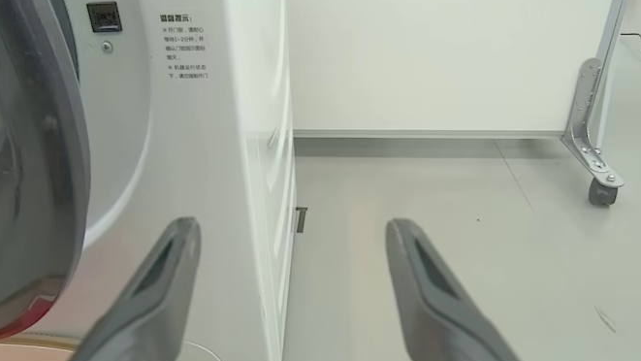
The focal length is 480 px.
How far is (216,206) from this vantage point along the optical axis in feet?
1.252

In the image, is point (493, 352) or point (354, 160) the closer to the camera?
point (493, 352)

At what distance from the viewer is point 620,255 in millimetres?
801

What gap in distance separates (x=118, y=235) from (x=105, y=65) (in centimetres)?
14.7

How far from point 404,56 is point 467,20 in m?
0.123

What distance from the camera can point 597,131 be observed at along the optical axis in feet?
3.302

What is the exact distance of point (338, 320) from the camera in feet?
2.215

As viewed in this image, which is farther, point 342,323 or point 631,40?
point 631,40

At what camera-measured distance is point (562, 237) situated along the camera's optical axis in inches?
33.29

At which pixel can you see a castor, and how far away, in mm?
(603,190), 894 mm

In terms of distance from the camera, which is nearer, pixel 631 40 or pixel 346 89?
pixel 346 89

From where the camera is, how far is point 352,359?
2.034ft

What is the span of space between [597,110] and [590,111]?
27 mm

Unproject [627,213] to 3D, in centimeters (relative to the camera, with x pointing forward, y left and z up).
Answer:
(89.7, -54.5, -6.0)

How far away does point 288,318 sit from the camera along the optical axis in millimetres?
671

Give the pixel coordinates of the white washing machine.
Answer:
(226,132)

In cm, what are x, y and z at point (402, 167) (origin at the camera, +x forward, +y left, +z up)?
(103.8, -17.2, 2.7)

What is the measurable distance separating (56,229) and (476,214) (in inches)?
30.09

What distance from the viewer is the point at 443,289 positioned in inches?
3.39
